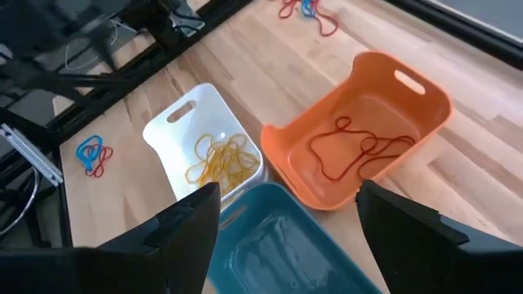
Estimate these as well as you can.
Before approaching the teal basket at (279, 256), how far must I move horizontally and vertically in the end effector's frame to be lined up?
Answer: To line the gripper up with the teal basket at (279, 256) in its own frame, it should move 0.2 inches to the right and 8.0 inches down.
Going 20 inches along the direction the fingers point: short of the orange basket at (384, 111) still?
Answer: no
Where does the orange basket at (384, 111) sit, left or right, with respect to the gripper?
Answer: My answer: right.
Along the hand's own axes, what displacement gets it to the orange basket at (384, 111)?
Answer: Move 6.4 inches to the right, 1.3 inches down and 11.4 inches forward.
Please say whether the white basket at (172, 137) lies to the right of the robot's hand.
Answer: no
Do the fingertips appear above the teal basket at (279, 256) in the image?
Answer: Yes.
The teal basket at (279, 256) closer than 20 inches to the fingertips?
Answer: yes
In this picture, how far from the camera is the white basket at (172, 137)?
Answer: I'd estimate 18.3 inches.
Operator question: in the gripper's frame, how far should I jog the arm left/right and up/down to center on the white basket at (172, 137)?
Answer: In gripper coordinates, pointing the fingers straight at the white basket at (172, 137) calls for a shift of 7.0 inches to the left and 3.6 inches down.
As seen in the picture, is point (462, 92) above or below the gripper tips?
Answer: Point (462, 92) appears above the gripper tips in the picture.
